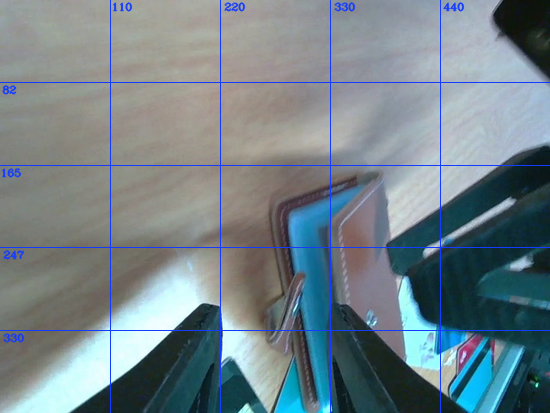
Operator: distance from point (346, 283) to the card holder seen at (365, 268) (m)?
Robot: Straight line: 0.019 m.
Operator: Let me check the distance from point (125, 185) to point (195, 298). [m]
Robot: 0.047 m or so.
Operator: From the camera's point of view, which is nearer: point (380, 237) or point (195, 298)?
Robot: Looks like point (195, 298).
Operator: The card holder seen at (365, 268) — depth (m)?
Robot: Somewhere near 0.155 m.
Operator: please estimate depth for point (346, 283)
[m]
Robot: That's 0.141 m.
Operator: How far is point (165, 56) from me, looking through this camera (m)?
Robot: It's 0.110 m away.
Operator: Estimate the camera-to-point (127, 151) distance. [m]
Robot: 0.104 m or so.
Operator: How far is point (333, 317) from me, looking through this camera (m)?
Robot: Depth: 0.091 m.
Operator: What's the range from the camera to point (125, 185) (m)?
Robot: The depth is 0.104 m.
